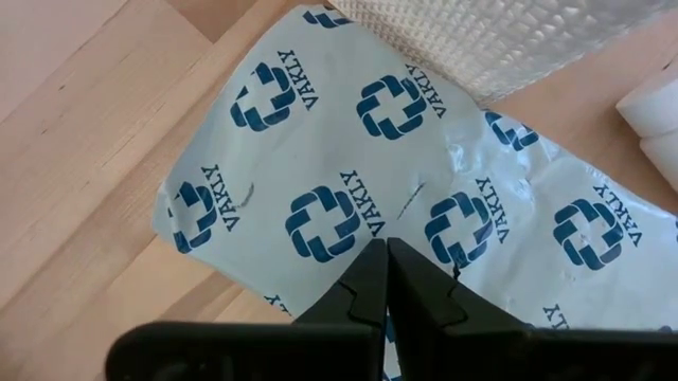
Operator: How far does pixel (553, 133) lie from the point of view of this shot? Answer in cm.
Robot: 16.4 centimetres
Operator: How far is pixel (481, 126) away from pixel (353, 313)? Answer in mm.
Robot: 101 millimetres
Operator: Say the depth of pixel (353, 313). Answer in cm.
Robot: 6.0 centimetres
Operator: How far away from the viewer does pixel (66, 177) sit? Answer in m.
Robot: 0.159 metres
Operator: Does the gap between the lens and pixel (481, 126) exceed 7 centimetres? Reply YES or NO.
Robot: YES
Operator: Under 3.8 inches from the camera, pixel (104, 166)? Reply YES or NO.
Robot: NO
